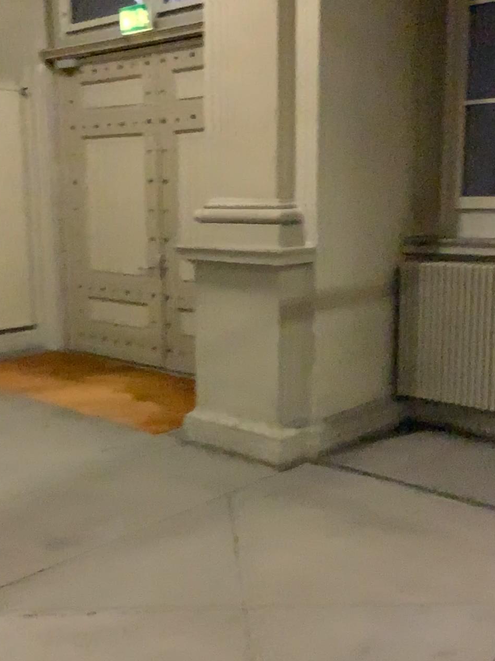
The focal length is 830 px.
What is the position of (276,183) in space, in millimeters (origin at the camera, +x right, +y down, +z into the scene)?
(171, -877, 4950)

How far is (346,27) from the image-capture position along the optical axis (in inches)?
196

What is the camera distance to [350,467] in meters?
4.98

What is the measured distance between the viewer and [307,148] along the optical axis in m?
4.85

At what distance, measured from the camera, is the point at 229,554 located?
3.82 metres

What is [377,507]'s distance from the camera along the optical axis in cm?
438

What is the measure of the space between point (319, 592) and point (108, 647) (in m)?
0.91

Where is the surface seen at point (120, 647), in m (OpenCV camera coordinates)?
(-0.46, 1.16, 3.03)

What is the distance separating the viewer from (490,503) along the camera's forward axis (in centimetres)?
437

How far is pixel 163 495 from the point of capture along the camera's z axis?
14.8 feet

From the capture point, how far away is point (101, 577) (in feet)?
11.7

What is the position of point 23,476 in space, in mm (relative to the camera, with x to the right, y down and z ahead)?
(-1286, 832, 4729)

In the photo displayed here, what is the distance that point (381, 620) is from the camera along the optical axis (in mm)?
3245
